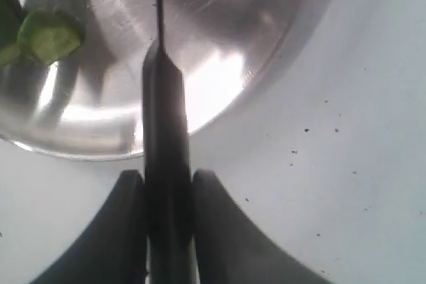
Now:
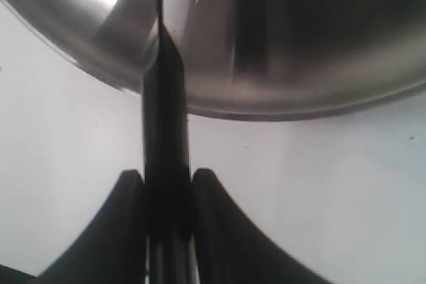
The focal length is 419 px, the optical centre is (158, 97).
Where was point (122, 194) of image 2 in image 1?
on the gripper
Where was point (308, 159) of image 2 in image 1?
[59, 186]
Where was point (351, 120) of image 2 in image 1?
[87, 170]
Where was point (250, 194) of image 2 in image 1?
[20, 198]
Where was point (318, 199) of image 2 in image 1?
[59, 215]
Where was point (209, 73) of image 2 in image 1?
[13, 107]
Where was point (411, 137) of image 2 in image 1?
hidden
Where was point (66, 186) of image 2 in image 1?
out of view
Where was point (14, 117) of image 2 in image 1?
out of view
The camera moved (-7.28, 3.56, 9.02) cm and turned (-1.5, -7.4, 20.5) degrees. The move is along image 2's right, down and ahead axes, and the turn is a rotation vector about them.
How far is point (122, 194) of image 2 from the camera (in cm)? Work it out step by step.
In image 1: it moves with the camera, so can't triangulate
Depth ~ 10.3 cm
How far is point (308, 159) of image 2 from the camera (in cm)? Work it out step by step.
In image 1: (59, 186)
Lens distortion: small
Without the rotation = (59, 186) rotated by (1.5, 7.4, -20.5) degrees = (148, 192)
Disparity in x = 148 - 308 = -160 px
Pixels from centre = 148 - 158 = -10 px
Depth = (focal length * move right - pixels from centre * move ahead) / disparity = (419 * (-7.28) - (-10) * 9.02) / (-160) = (-3050.32 - (-90.2)) / (-160) = -2960.12 / (-160) = 18.5 cm
